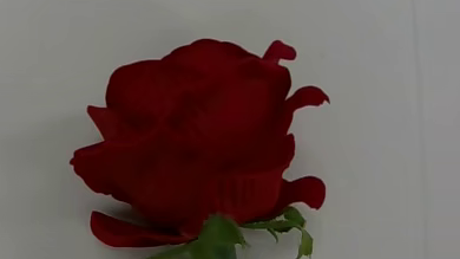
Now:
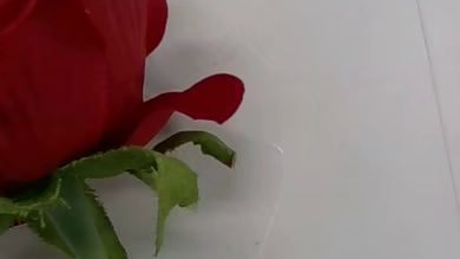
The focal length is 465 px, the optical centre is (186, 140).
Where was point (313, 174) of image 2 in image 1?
[342, 240]
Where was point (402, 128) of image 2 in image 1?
[400, 218]
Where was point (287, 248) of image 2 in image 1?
out of view
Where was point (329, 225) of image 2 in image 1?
out of view
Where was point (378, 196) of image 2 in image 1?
out of view
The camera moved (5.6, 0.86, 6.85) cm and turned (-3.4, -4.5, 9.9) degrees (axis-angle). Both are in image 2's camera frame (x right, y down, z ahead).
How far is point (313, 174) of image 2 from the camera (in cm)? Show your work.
Same point in image 1: (342, 240)
Lens distortion: small
With the camera's turn undone = (342, 240) rotated by (3.4, 4.5, -9.9) degrees = (395, 182)
Parallax in x = 395 − 313 = 82 px
Pixels from centre = 395 − 186 = 209 px
Depth = (focal length × move right − pixels from centre × move ahead) ÷ parallax = (465 × 5.6 − 209 × 6.85) ÷ 82 = (2604 − 1431.65) ÷ 82 = 1172.35 ÷ 82 = 14.3 cm
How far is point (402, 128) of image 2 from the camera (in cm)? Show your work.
Same point in image 1: (400, 218)
Lens distortion: small
With the camera's turn undone = (400, 218) rotated by (3.4, 4.5, -9.9) degrees = (453, 150)
Parallax in x = 453 − 402 = 51 px
Pixels from centre = 453 − 186 = 267 px
Depth = (focal length × move right − pixels from centre × move ahead) ÷ parallax = (465 × 5.6 − 267 × 6.85) ÷ 51 = (2604 − 1828.95) ÷ 51 = 775.05 ÷ 51 = 15.2 cm
